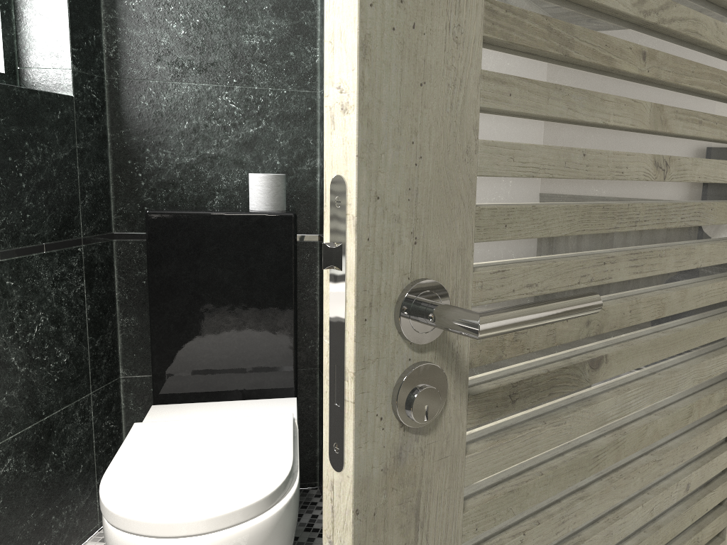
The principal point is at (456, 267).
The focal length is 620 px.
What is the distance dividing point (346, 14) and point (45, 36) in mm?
2021

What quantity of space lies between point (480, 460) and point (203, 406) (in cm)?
174

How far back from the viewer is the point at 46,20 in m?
2.00

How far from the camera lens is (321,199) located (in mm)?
2395

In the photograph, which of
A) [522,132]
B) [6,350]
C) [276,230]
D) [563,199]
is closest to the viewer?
[522,132]

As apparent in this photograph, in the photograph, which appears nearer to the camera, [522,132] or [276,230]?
[522,132]

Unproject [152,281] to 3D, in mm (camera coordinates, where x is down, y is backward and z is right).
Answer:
(46, -2110, -1033)

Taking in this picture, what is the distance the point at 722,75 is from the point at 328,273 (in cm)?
70

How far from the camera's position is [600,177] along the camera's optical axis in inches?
29.5

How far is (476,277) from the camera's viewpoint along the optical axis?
0.63m

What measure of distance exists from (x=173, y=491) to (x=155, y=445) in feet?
0.97

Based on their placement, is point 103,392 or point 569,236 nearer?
point 569,236

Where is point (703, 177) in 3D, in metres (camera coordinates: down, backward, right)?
(-0.14, -0.93, 0.37)

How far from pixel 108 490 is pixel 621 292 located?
1380 millimetres

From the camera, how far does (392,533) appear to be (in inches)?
23.5

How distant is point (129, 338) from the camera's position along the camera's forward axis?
2.35 meters

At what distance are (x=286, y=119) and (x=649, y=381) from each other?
6.13ft

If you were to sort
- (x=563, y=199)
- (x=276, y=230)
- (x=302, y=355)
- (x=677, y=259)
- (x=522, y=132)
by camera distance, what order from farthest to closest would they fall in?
(x=302, y=355) → (x=276, y=230) → (x=677, y=259) → (x=563, y=199) → (x=522, y=132)

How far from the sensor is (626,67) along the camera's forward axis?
755 millimetres

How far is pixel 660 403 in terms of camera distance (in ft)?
3.23

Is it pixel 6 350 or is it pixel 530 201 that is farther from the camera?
pixel 6 350

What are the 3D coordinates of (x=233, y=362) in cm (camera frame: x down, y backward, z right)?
(34, -222, -80)

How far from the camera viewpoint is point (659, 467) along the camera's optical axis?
967 millimetres
